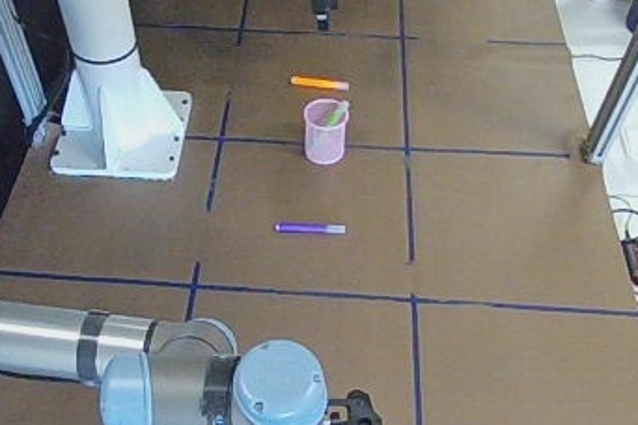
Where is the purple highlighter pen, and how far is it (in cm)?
(316, 228), 133.0 cm
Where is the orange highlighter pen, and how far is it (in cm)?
(305, 81), 158.7 cm
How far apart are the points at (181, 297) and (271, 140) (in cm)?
44.3
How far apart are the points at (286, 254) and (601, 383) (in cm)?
59.1
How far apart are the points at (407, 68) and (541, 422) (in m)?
0.928
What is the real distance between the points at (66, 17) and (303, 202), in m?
0.546
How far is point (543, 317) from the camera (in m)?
1.221
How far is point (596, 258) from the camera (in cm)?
129.7
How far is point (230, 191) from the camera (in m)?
1.395
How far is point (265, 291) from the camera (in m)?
1.249
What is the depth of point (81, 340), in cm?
71.3
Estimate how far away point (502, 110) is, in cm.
154.5
